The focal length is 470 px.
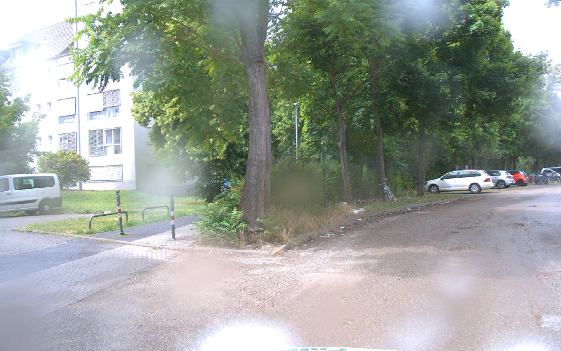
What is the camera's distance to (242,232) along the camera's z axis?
30.9ft

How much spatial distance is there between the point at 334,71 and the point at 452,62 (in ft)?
24.8

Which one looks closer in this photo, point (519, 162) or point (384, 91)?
point (384, 91)

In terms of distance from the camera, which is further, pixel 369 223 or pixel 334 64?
pixel 334 64

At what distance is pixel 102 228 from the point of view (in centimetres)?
1313

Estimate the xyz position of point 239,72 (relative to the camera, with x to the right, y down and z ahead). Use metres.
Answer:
(-1.00, -2.10, 10.45)

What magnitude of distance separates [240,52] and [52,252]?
18.1ft

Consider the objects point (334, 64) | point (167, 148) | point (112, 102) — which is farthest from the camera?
point (112, 102)

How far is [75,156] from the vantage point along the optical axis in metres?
37.9

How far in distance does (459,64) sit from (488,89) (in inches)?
88.9

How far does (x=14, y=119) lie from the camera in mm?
29471

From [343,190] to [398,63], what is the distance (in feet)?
18.6

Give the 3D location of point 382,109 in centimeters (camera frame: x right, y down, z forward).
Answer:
(379, -233, 1830)

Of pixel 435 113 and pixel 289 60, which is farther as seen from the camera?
pixel 435 113

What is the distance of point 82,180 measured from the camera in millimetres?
39773

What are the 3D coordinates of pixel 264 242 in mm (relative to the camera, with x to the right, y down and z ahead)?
(-410, 1307, 9222)

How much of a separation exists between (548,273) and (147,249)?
739 centimetres

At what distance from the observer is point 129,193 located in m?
36.3

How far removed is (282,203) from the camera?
12.1 meters

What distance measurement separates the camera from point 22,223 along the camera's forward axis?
667 inches

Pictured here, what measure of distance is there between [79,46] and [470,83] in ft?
56.5

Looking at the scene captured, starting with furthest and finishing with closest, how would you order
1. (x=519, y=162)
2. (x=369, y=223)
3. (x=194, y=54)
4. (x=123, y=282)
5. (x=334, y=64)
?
(x=519, y=162), (x=334, y=64), (x=369, y=223), (x=194, y=54), (x=123, y=282)

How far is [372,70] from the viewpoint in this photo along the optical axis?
18904 mm
